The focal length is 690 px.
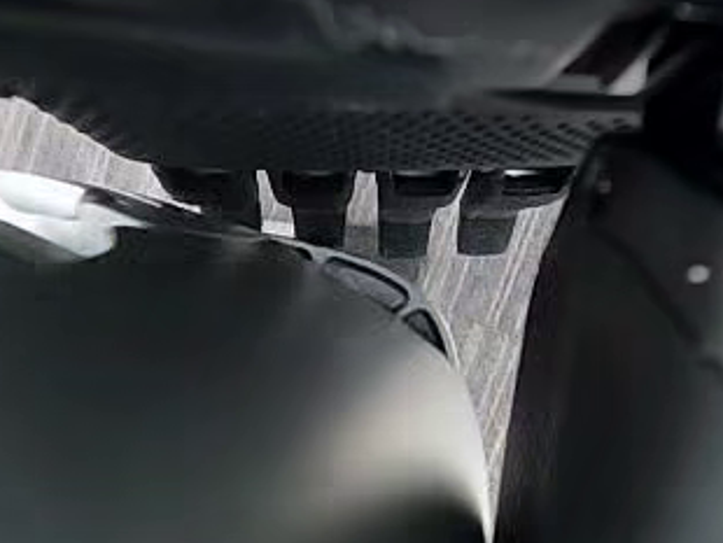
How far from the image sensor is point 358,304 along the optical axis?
0.347 ft

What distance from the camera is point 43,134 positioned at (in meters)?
0.630

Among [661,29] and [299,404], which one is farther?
[299,404]

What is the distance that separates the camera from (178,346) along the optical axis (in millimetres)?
79

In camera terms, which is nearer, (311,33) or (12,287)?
(311,33)

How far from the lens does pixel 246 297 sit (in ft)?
0.309

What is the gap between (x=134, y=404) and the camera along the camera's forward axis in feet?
0.225

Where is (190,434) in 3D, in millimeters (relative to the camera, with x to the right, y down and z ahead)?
(-17, 16, 68)

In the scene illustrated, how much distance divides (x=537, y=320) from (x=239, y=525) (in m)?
0.035

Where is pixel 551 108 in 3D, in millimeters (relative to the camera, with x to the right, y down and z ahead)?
(17, -14, 63)

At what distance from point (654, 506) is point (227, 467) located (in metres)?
0.039

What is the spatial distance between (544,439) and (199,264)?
0.185 ft

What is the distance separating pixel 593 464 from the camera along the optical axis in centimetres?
5.4

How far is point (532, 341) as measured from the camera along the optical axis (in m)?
0.069

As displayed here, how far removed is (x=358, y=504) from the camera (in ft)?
0.229

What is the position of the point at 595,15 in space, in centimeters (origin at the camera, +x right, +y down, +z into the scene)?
(1.6, -1.7, 5.0)

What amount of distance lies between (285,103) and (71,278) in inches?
1.52

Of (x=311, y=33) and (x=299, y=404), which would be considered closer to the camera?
(x=311, y=33)

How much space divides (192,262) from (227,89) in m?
0.040

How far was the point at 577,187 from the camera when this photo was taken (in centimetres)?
6.1

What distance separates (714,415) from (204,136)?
59 millimetres
